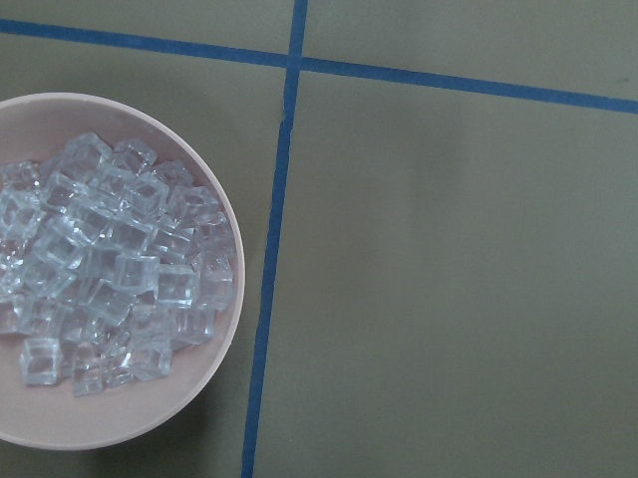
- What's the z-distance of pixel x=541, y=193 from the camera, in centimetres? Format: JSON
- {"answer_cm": 36.9}
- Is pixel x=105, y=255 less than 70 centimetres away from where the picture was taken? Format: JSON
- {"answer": true}
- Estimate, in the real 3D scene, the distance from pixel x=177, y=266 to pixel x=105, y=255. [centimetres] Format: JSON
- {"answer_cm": 4.7}
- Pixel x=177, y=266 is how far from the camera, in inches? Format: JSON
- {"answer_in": 11.9}
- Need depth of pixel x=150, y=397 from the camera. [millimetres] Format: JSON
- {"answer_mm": 300}
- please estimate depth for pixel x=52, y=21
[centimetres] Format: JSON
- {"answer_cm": 34.8}
